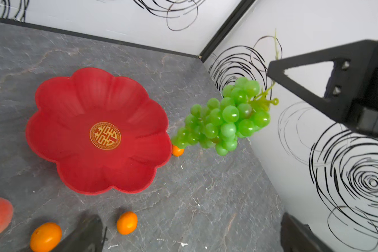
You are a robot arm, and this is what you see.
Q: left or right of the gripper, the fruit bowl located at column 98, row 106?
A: It's left for the fruit bowl located at column 98, row 106.
